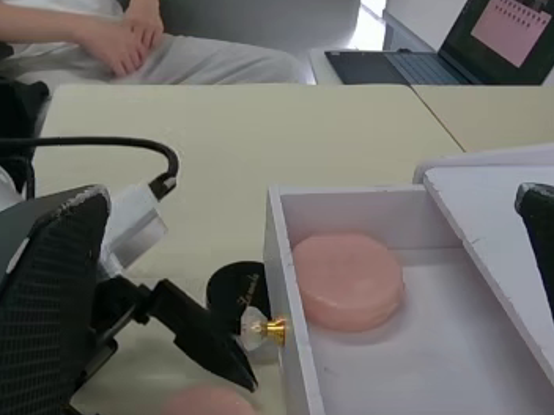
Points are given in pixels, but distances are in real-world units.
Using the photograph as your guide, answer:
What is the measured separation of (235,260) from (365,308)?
0.530ft

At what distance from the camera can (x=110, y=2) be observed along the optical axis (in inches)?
45.81

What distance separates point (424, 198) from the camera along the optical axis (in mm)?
320

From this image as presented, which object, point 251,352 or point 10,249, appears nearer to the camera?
point 10,249

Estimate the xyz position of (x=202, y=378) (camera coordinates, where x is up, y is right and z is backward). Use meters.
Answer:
(-0.092, -0.041, -0.344)

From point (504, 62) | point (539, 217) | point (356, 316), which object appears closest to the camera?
point (539, 217)

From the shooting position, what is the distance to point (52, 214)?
0.08 metres

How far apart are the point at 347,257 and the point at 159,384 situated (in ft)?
0.41

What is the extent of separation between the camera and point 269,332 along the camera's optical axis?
26.2 cm

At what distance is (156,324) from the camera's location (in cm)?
37.1

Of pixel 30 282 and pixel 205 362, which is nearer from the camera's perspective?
pixel 30 282

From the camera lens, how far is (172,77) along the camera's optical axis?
118.0 cm

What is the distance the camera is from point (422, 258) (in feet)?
1.08

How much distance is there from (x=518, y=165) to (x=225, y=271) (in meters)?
0.18

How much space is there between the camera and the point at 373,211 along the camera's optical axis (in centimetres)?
31.9

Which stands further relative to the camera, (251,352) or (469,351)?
(251,352)

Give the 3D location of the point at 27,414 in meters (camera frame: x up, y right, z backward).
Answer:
(-0.024, -0.029, -0.073)

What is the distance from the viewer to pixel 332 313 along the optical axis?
0.28 metres

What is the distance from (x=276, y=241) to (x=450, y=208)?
0.274 ft

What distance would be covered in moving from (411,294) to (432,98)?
433 millimetres

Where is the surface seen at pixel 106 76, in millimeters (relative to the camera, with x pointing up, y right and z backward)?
(233, -304, -1079)

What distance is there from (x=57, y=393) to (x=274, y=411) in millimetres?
268

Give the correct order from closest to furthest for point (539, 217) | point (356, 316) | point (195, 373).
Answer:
point (539, 217) → point (356, 316) → point (195, 373)
